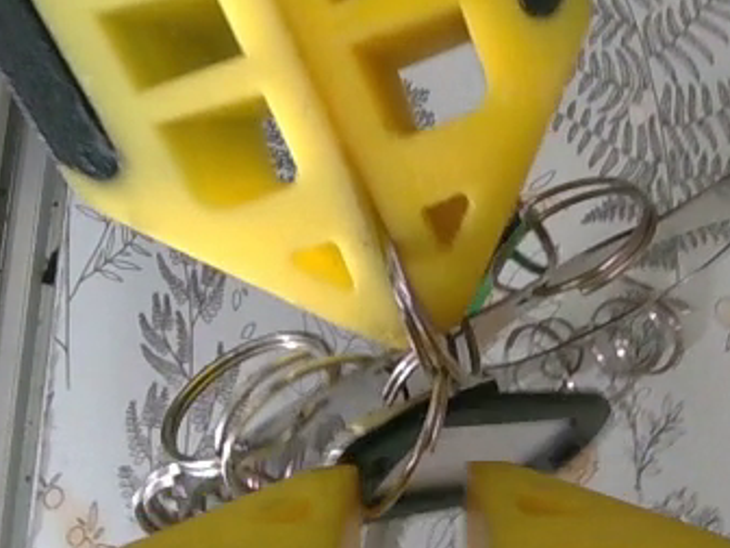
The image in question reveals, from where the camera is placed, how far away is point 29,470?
261 millimetres

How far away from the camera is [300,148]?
7.8 cm

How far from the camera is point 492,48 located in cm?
7.4

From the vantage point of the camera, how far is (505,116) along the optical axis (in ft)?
0.25

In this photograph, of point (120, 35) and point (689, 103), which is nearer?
point (120, 35)

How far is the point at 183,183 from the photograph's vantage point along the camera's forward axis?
0.08 m

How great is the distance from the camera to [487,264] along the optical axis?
0.279 ft

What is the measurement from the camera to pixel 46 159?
284 millimetres

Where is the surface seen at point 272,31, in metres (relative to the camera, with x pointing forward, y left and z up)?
(0.072, 0.008, 0.021)

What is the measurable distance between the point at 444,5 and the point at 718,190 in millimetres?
216

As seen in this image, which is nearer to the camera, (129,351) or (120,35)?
(120,35)

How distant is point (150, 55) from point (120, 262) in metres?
0.20

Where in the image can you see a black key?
(496, 427)

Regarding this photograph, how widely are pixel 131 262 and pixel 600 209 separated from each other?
146 millimetres

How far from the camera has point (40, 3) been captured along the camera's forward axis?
7.3 cm

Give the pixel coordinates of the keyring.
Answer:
(431, 366)

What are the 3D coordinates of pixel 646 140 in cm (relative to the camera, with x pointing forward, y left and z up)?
(26.6, -9.0, 4.3)

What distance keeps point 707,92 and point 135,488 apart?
0.702 ft
